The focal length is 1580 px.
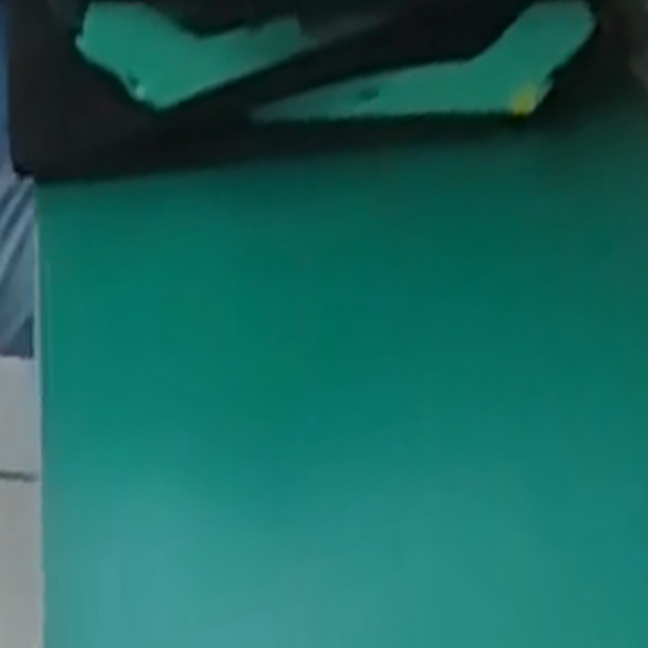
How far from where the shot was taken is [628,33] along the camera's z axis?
33.53 inches

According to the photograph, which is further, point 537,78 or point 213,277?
point 213,277

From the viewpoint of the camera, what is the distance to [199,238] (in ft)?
2.746

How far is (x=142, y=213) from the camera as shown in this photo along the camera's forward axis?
2.654 ft

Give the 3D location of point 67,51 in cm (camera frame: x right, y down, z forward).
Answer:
(-12.7, -13.4, 78.6)

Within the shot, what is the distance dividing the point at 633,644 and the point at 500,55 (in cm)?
37.9

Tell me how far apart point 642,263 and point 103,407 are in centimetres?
32.1

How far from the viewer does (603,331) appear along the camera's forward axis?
882mm

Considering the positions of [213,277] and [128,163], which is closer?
[128,163]

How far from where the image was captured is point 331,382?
3.085 feet

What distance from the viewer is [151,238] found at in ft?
2.717

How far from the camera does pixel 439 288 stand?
885 mm

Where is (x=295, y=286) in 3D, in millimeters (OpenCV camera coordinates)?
(-16, -21, 883)

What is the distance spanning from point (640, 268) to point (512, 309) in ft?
0.250

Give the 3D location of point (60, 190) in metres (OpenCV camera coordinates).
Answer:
(-0.131, -0.066, 0.784)

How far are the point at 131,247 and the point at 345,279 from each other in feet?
0.407

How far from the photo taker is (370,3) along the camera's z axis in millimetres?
760

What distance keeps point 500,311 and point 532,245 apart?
5.2 cm

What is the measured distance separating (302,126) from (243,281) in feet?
0.391

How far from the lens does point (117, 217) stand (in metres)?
0.806
